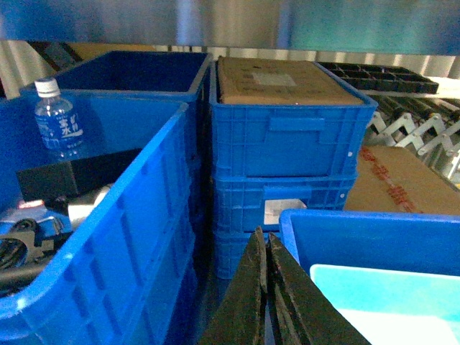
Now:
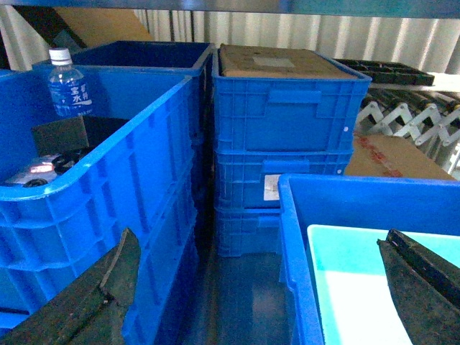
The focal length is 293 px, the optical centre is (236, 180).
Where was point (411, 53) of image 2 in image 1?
[414, 56]
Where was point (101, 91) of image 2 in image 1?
[93, 118]
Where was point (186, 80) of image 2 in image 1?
[182, 110]
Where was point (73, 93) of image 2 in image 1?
[62, 125]
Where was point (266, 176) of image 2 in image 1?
[266, 201]
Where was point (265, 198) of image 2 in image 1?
[265, 222]
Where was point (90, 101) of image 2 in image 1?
[80, 131]
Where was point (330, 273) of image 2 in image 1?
hidden
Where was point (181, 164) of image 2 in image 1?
[178, 197]
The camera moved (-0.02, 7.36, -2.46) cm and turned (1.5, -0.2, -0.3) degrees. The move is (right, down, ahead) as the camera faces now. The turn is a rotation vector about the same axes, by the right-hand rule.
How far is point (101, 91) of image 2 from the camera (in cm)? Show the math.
In image 1: (93, 118)
Lens distortion: small
Without the rotation = (93, 118) rotated by (-1.5, 0.2, 0.3) degrees = (95, 125)
Disparity in y = 125 − 91 = 34 px
Pixels from centre = 125 − 180 = -55 px
Depth = (focal length × move down − pixels from centre × move ahead) ÷ disparity = (293 × 7.36 − (-55) × (-2.46)) ÷ 34 = (2156.48 − 135.3) ÷ 34 = 2021.18 ÷ 34 = 59.4 cm
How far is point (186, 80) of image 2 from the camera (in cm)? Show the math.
In image 1: (182, 110)
Lens distortion: small
Without the rotation = (182, 110) rotated by (-1.5, 0.2, 0.3) degrees = (184, 118)
Disparity in y = 118 − 80 = 38 px
Pixels from centre = 118 − 180 = -62 px
Depth = (focal length × move down − pixels from centre × move ahead) ÷ disparity = (293 × 7.36 − (-62) × (-2.46)) ÷ 38 = (2156.48 − 152.52) ÷ 38 = 2003.96 ÷ 38 = 52.7 cm
